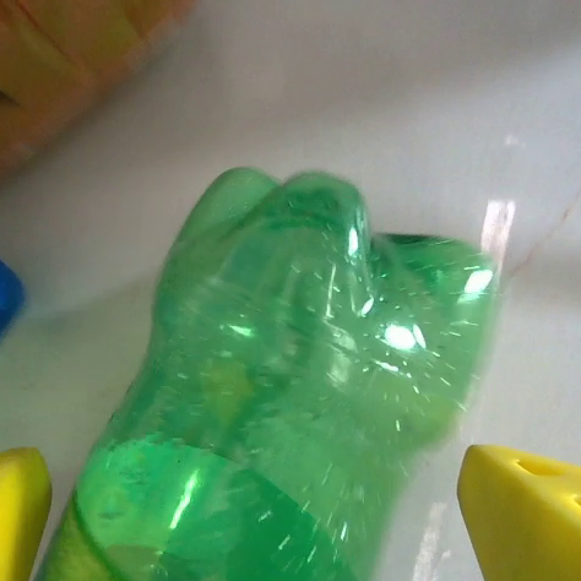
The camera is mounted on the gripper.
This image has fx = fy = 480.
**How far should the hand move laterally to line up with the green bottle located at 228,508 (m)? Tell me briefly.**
It comes to 0.004 metres to the left.

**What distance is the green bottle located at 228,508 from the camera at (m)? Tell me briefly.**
Around 0.074 metres.

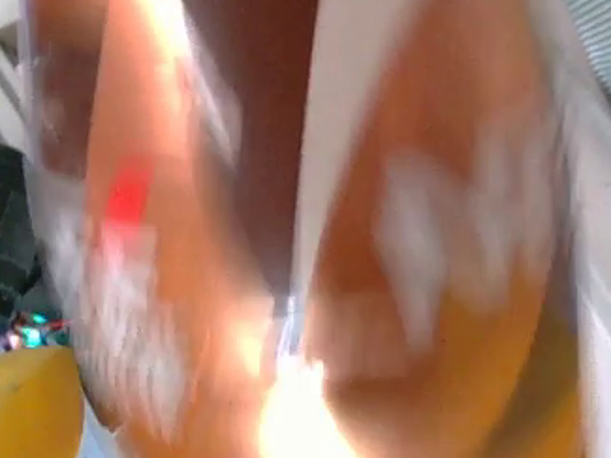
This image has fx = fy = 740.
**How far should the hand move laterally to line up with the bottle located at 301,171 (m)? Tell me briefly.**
It comes to 0.005 metres to the left.

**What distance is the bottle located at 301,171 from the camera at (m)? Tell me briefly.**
Around 0.067 metres.

